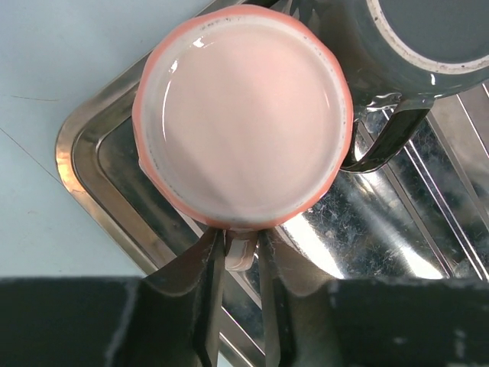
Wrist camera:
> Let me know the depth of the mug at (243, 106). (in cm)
10.5 cm
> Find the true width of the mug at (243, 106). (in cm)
7.8 cm
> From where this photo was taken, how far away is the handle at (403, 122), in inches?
5.0 in
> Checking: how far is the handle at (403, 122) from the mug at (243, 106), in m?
0.071 m
